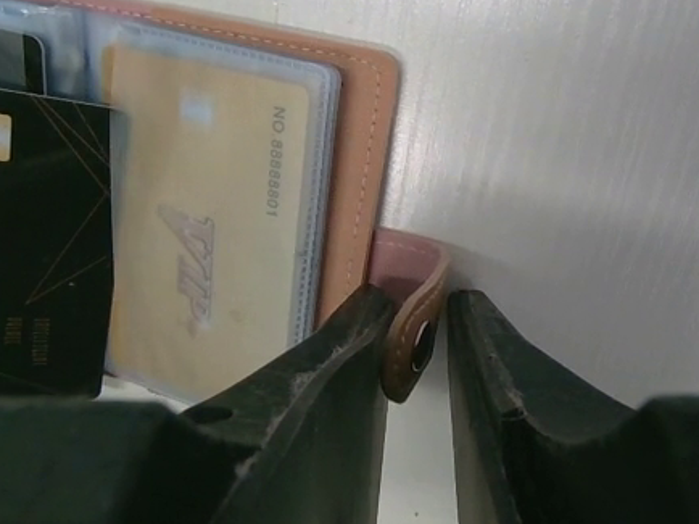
remaining end effector advance to the black VIP card located at (12, 163)?
Options: 1.7 centimeters | 3.6 centimeters
1.7 centimeters
What's the horizontal offset of the gold card located at (213, 158) from the tool tip in this view?
Options: left 4.9 centimeters | right 4.9 centimeters
left 4.9 centimeters
please estimate depth for the gold card located at (213, 158)
Options: 22.4 centimeters | 9.1 centimeters | 35.1 centimeters | 14.3 centimeters
14.3 centimeters
